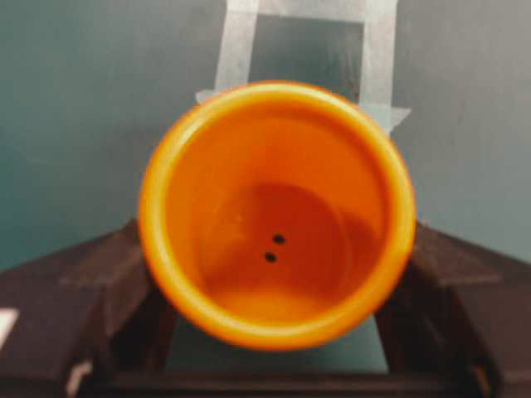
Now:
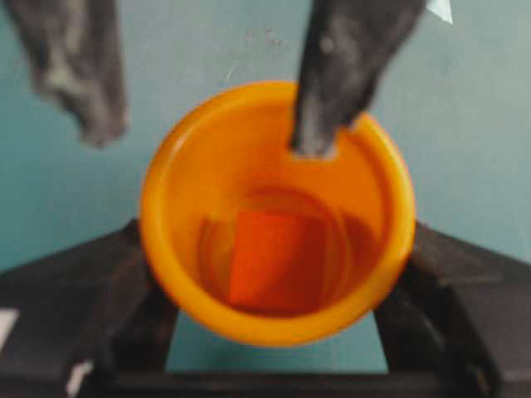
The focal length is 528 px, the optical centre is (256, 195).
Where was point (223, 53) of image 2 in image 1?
out of view
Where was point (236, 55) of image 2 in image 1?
out of view
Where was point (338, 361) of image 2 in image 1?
hidden
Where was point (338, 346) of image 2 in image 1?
hidden
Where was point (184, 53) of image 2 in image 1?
out of view
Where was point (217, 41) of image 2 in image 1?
out of view
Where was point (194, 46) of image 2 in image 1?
out of view
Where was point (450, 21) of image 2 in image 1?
out of view
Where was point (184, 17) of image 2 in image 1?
out of view
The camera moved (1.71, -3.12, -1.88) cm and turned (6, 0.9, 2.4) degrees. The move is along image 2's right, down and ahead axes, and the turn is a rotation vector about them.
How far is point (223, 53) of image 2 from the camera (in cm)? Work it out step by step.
Same point in image 1: out of view, so can't triangulate
Depth ≈ 24.9 cm
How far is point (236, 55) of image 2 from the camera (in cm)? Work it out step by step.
Same point in image 1: out of view, so can't triangulate
Depth ≈ 24.9 cm
